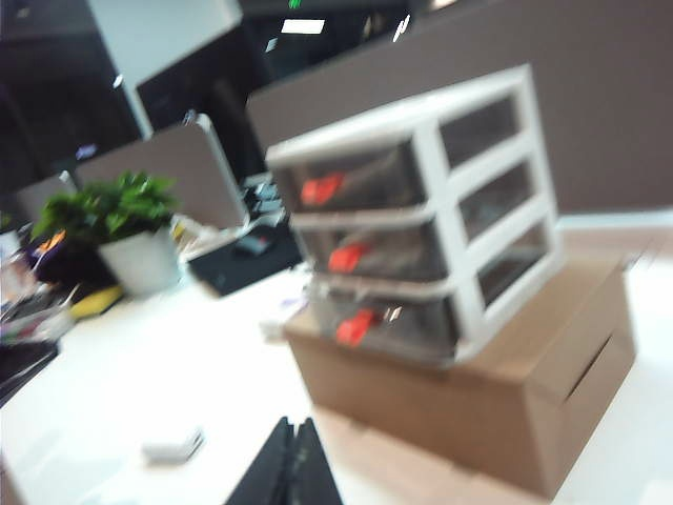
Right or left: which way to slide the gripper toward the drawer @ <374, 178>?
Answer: The drawer @ <374, 178>? right.
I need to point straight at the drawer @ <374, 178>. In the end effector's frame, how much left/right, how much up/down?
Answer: You'd move 0.024 m to the right and 0.030 m down.
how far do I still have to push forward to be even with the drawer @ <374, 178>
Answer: I'd say 0.202 m.
